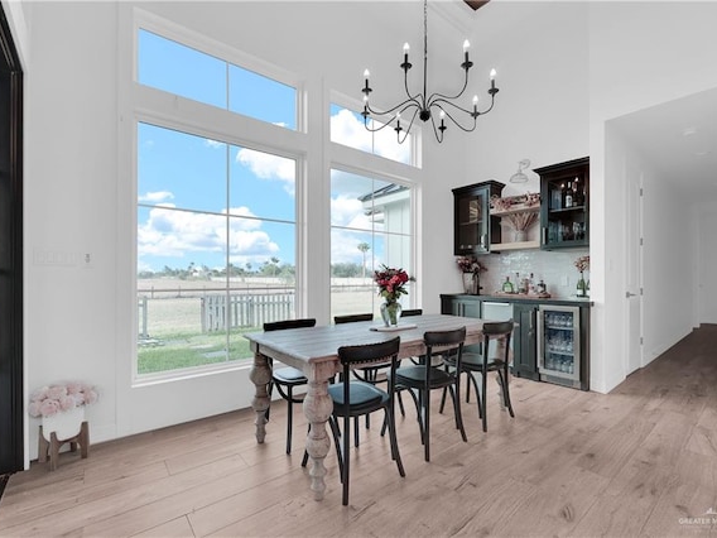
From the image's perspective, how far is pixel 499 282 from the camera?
513cm

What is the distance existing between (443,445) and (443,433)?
0.18m

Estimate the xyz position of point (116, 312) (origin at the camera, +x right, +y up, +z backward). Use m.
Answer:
(-1.77, -0.32, -2.59)

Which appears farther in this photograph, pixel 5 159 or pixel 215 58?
pixel 215 58

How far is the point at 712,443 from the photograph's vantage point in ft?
8.59

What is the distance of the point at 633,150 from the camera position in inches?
175

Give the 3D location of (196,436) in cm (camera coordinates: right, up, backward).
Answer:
(-121, -125, -266)

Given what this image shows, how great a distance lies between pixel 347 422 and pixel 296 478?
600 millimetres

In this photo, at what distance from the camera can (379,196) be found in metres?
4.42

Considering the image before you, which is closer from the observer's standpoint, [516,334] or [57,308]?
[57,308]

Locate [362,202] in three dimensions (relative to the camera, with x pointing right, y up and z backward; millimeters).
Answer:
(47, 781, -4269)

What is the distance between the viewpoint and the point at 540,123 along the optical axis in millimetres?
4635

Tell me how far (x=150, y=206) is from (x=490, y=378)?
155 inches

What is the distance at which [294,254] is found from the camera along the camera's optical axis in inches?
143

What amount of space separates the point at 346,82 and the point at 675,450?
14.0 ft

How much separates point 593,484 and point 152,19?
444 cm

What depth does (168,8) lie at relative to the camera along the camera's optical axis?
286cm

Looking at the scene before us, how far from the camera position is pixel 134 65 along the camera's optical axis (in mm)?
2748

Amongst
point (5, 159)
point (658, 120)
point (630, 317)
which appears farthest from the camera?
point (630, 317)

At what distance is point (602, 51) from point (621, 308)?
2.72 meters

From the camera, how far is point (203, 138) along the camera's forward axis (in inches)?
123

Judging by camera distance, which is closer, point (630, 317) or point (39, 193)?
point (39, 193)

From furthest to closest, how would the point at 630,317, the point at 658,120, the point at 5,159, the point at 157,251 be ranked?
the point at 630,317 > the point at 658,120 > the point at 157,251 > the point at 5,159
